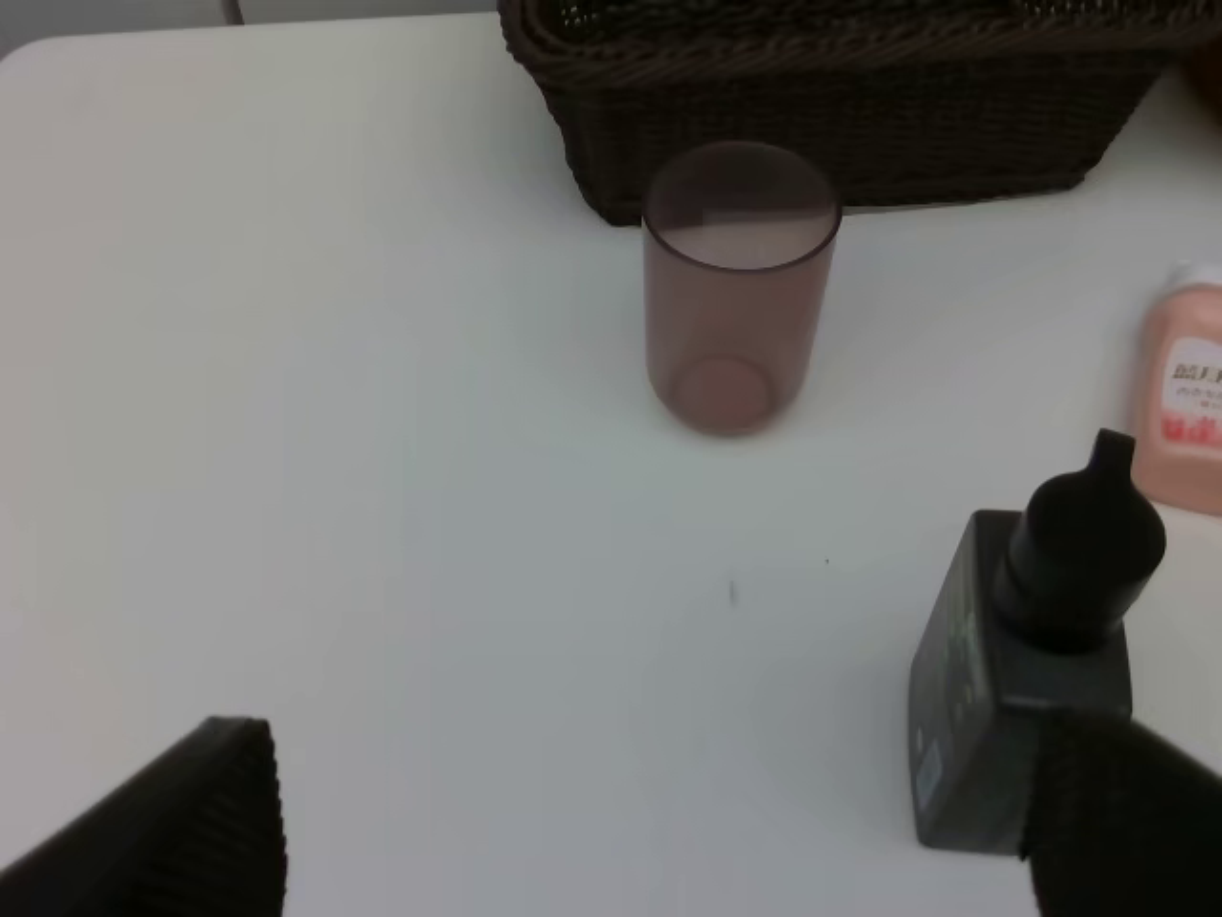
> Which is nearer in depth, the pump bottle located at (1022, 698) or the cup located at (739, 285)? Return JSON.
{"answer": "pump bottle"}
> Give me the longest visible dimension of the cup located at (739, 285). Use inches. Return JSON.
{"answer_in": 4.2}
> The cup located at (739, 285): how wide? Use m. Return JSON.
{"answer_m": 0.061}
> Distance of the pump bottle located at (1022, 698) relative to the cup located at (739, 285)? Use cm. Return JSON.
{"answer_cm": 16.1}
